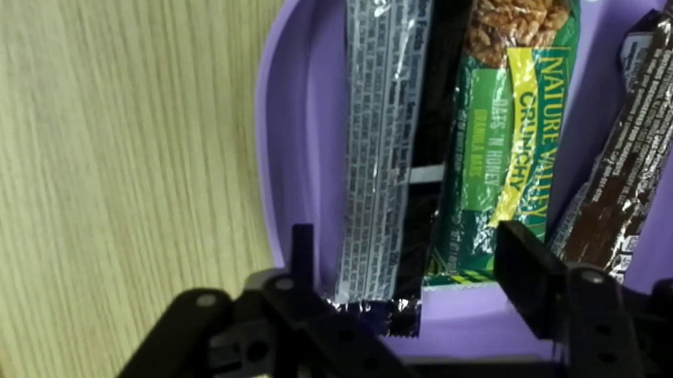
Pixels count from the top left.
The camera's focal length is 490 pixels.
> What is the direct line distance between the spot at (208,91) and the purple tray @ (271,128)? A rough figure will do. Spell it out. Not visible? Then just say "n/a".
thirty-six millimetres
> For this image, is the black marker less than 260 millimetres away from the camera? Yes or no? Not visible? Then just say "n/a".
n/a
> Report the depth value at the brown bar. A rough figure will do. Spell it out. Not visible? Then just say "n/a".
one hundred eighty-five millimetres
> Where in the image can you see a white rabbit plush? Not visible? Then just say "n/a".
n/a
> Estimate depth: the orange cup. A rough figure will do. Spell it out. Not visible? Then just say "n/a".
n/a
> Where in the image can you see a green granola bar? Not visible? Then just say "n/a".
(501,142)
